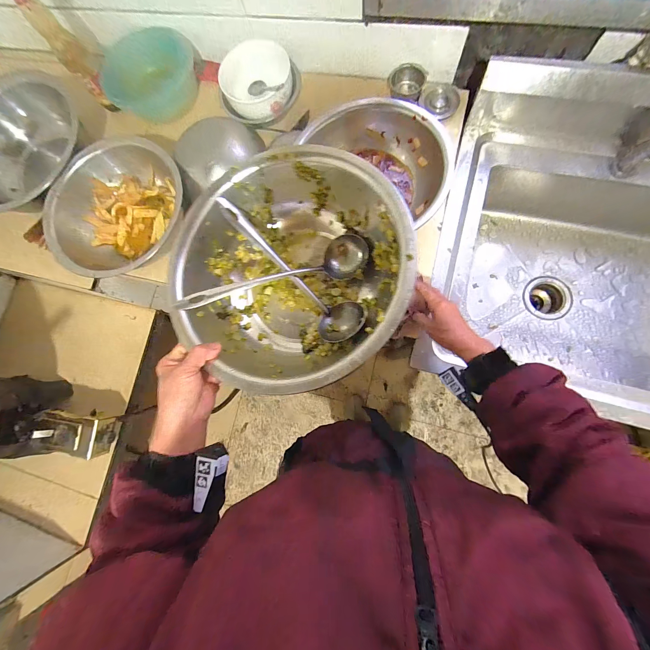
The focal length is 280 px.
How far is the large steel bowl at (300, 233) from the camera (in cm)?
40.1
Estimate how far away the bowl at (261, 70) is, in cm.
64.6
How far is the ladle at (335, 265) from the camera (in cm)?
41.8
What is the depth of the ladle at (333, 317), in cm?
41.3
